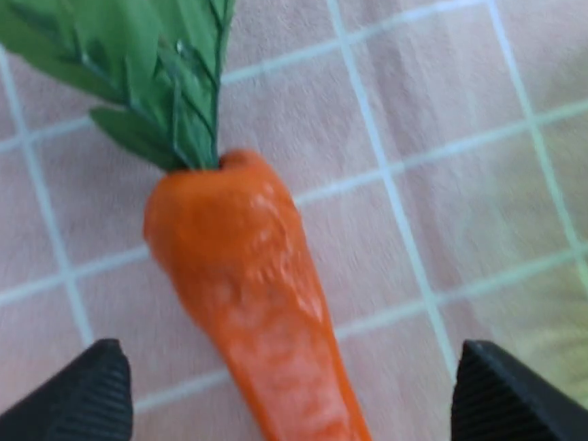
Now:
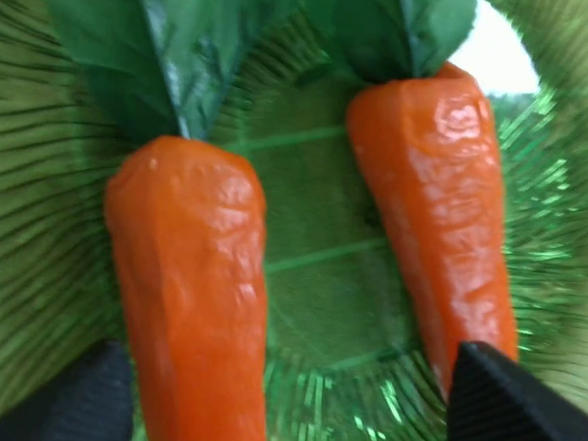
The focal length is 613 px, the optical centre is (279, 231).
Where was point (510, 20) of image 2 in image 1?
out of view
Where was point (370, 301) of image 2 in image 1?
out of view
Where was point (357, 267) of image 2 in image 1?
out of view
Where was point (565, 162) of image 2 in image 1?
out of view
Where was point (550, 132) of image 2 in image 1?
out of view
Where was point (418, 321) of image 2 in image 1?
out of view
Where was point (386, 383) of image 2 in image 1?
out of view
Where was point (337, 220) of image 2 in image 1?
out of view
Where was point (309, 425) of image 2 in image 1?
out of view
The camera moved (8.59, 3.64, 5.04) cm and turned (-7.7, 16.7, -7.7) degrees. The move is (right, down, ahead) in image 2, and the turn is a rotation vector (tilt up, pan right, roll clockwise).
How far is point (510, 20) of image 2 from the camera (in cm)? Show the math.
Same point in image 1: out of view, so can't triangulate
Depth ≈ 21.4 cm
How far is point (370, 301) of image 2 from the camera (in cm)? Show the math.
Same point in image 1: out of view, so can't triangulate
Depth ≈ 21.2 cm
